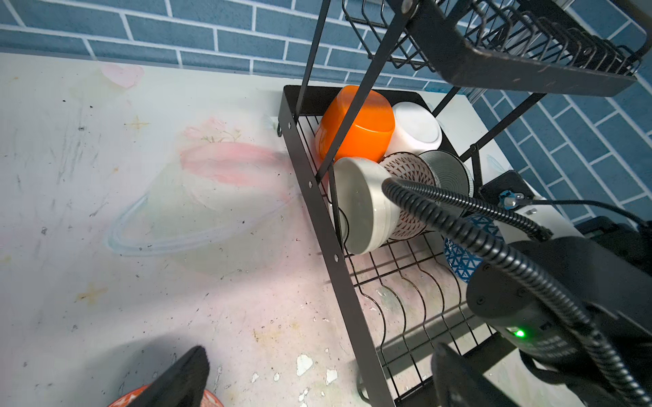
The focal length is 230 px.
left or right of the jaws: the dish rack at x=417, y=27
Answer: Right.
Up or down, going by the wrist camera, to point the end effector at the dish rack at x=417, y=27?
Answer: Up.
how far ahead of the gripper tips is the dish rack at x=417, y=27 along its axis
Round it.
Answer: 10 centimeters.
